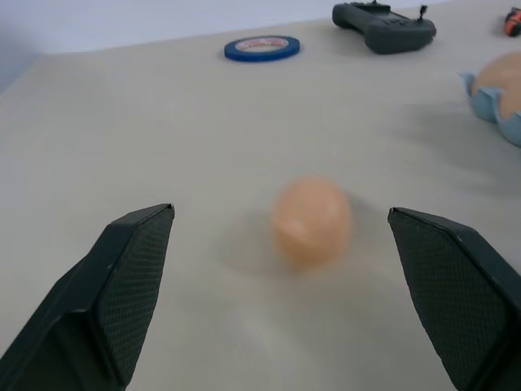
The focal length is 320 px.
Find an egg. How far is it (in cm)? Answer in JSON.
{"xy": [311, 221], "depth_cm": 15.1}
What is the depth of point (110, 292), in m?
0.061
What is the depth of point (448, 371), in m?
0.071
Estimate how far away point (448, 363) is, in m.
0.071
